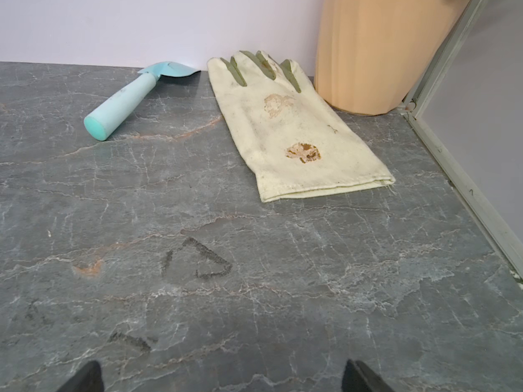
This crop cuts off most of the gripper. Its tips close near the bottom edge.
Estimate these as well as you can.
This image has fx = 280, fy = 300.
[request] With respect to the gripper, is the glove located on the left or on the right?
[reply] Right
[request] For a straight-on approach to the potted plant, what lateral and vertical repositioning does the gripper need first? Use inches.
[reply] Right by 5.8 inches, up by 5.0 inches
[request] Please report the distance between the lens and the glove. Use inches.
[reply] 10.7 inches
